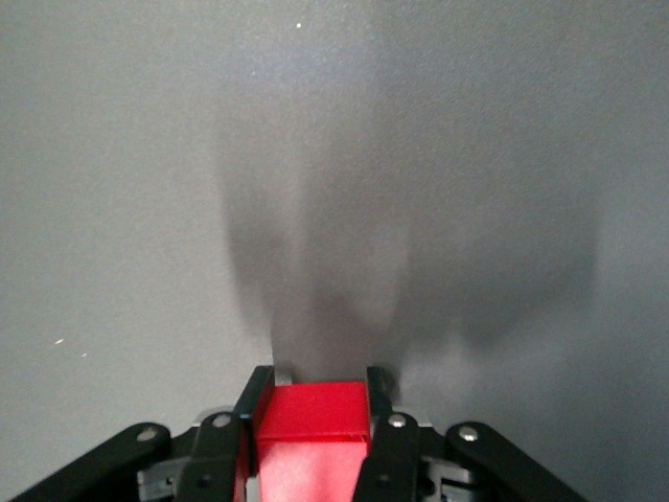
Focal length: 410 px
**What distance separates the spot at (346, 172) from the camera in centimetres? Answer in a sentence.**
The estimated depth of the spot at (346, 172) from the camera is 14.8 cm.

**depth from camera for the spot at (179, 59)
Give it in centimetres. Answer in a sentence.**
Looking through the camera, the spot at (179, 59) is about 14.7 cm away.

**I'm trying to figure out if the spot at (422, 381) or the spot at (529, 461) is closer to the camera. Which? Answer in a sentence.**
In this photo, of the spot at (422, 381) and the spot at (529, 461), the one closer to the camera is the spot at (529, 461).

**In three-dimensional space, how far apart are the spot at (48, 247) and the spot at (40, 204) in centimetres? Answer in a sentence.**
The estimated distance from the spot at (40, 204) to the spot at (48, 247) is 1.8 cm.

